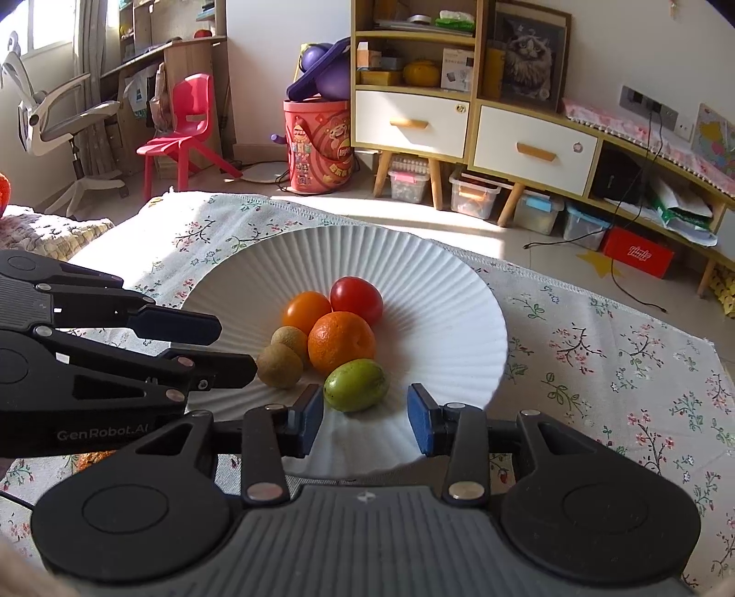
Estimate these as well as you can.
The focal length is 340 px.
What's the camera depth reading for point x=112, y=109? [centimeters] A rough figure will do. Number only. 106
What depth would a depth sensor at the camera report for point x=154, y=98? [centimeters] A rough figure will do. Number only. 107
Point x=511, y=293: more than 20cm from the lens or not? yes
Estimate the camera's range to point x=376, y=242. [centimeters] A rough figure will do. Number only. 27
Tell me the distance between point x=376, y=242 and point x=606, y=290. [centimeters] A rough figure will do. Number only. 88
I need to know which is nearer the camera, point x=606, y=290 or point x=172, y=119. point x=606, y=290
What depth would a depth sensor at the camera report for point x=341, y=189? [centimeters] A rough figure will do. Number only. 121
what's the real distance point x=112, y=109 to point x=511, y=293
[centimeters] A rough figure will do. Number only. 180
